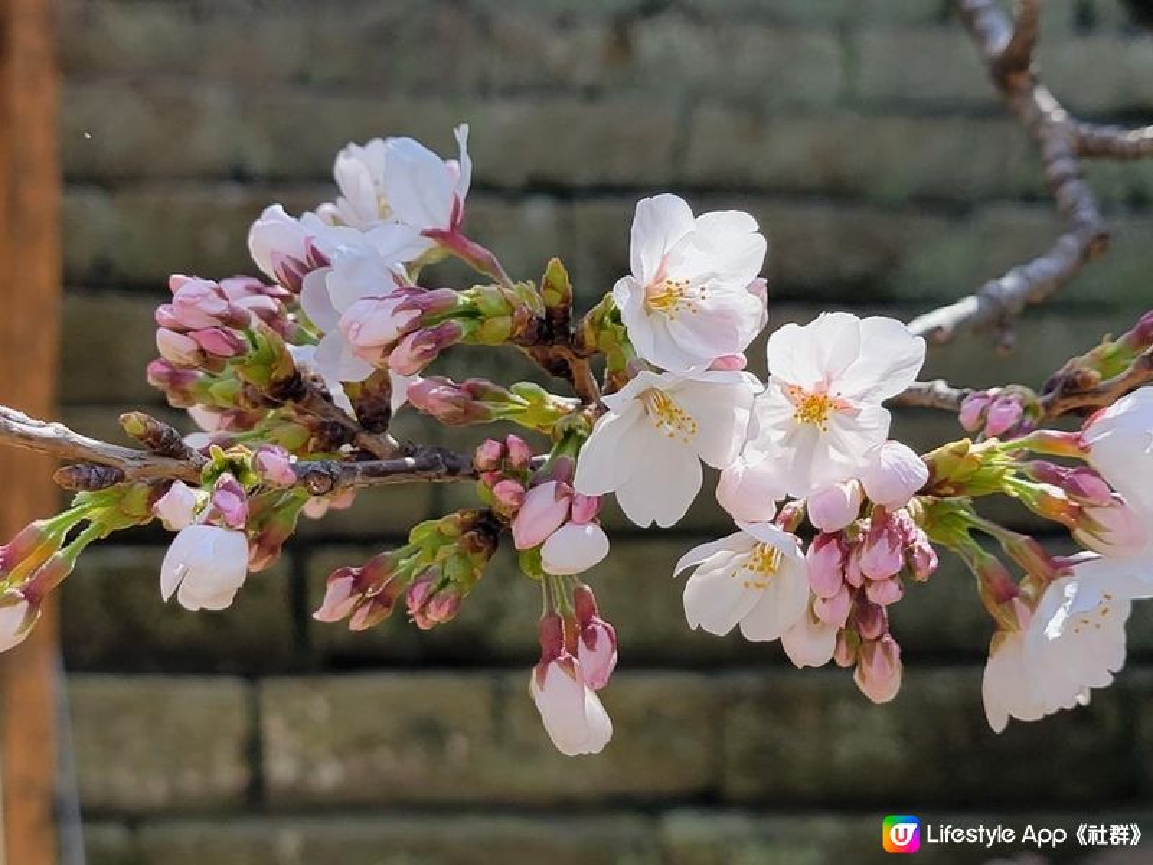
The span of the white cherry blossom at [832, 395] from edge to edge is 3.5 cm.
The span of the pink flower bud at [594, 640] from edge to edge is 0.7 cm.
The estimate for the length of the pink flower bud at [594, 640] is 1.9 cm.
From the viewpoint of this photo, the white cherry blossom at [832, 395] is 29.1 cm away.
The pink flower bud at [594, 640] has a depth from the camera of 29.9 cm.
